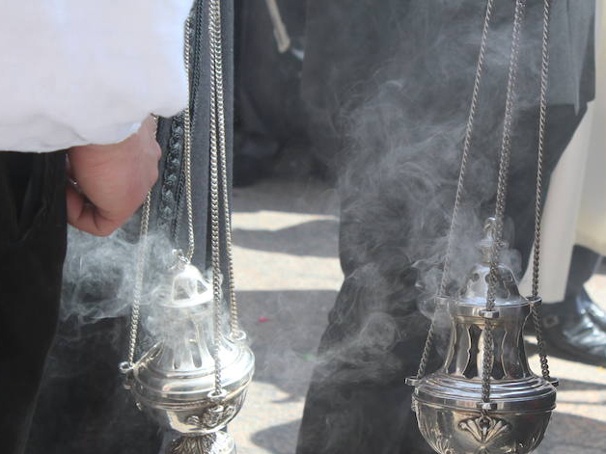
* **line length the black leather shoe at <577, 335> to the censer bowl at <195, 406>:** 4 ft.
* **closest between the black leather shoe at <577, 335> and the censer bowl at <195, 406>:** The censer bowl.
